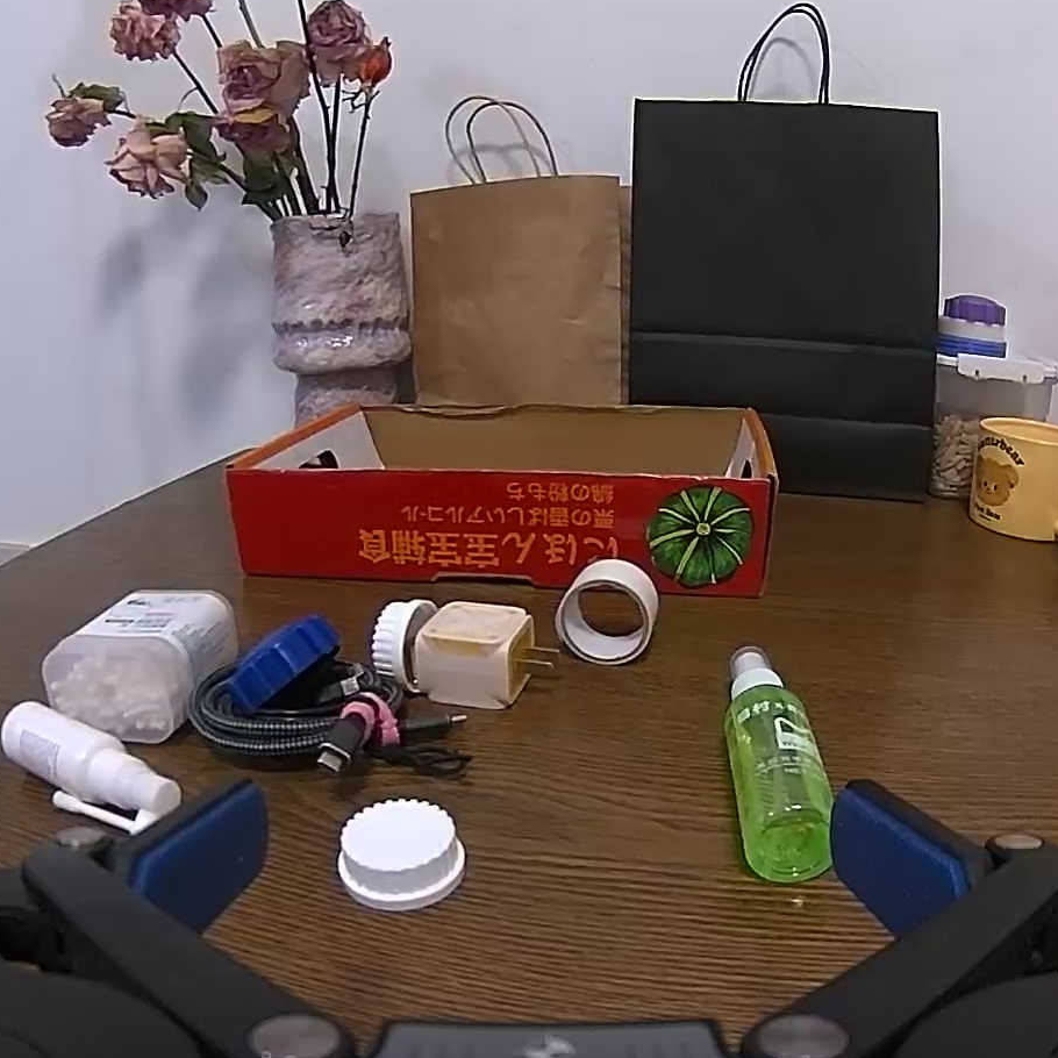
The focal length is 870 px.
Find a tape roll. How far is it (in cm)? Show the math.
Position in the image: (585, 642)
Edges: (591, 661), (625, 561)
Size in pixels = sqrt((625 - 591)^2 + (661 - 561)^2) = 106 px
Real size: about 5.1 cm
Depth = focal length * real size / size in pixels = 870 * 5.1 / 106 = 41.9 cm
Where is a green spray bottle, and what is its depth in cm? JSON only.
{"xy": [779, 778], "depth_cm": 26.9}
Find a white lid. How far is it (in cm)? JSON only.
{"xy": [405, 857], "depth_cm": 25.7}
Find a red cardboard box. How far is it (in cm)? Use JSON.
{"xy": [365, 494], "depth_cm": 49.6}
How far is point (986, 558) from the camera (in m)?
0.55
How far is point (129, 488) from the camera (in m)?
1.02
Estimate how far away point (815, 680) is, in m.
0.39
